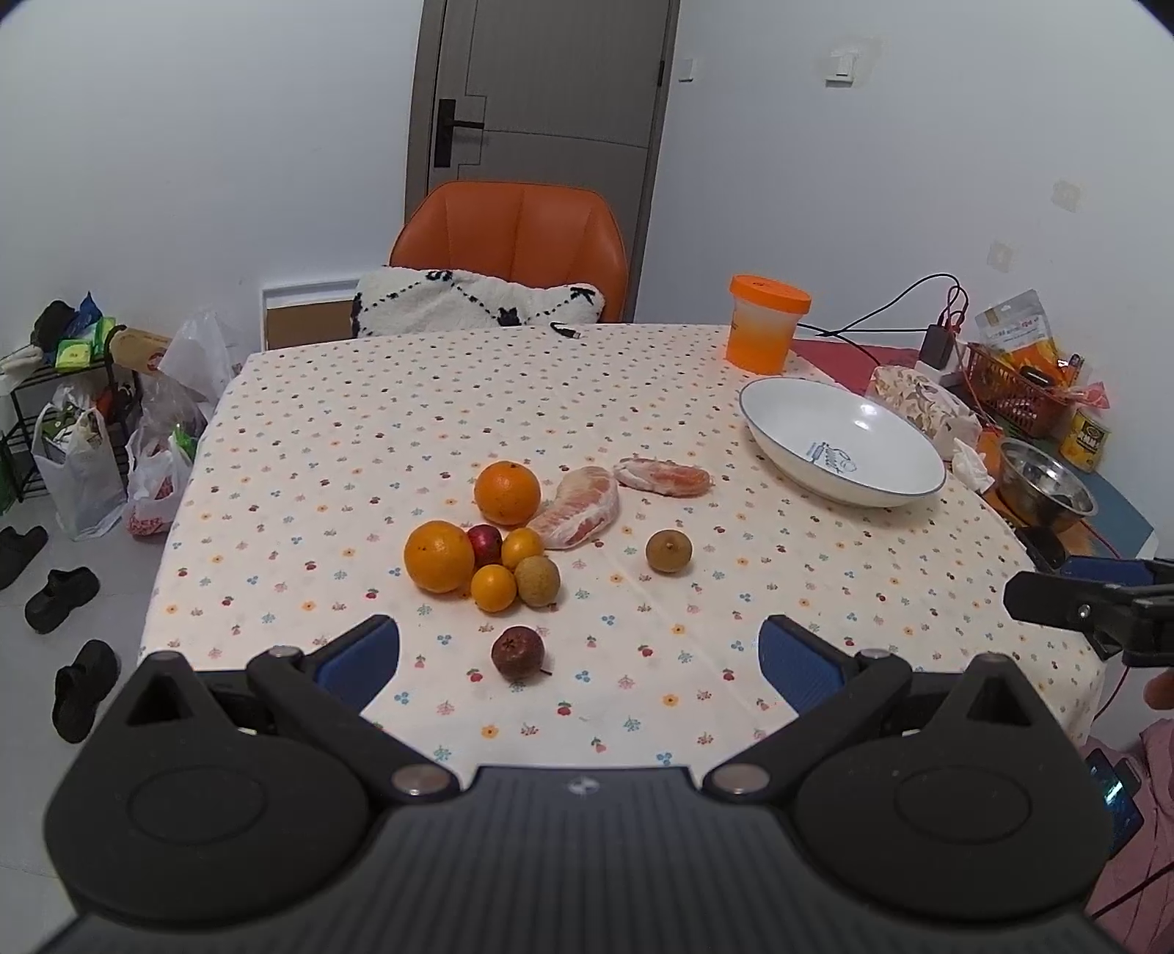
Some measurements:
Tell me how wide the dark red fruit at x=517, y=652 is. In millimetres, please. around 25 mm
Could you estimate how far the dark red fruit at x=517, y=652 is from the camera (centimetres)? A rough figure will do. around 24 cm
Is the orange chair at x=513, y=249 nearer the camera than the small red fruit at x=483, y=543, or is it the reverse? the small red fruit
